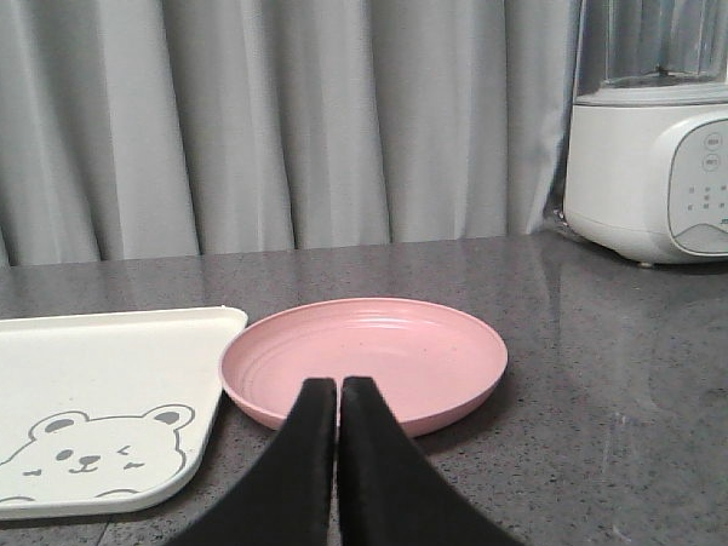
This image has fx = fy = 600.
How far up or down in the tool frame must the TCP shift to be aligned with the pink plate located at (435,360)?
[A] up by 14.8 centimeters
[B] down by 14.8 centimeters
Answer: [B] down by 14.8 centimeters
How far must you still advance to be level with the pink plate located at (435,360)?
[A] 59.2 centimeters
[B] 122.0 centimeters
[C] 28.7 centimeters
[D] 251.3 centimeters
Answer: [C] 28.7 centimeters
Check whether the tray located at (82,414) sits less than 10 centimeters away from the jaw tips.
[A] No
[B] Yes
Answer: [A] No
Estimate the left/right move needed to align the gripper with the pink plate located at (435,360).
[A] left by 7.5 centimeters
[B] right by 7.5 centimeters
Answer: [B] right by 7.5 centimeters
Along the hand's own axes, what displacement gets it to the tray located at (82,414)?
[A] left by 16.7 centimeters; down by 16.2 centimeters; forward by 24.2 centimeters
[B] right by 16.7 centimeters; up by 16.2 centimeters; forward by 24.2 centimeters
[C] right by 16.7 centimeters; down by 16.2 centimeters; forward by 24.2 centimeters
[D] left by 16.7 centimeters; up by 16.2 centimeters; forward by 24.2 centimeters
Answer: [A] left by 16.7 centimeters; down by 16.2 centimeters; forward by 24.2 centimeters
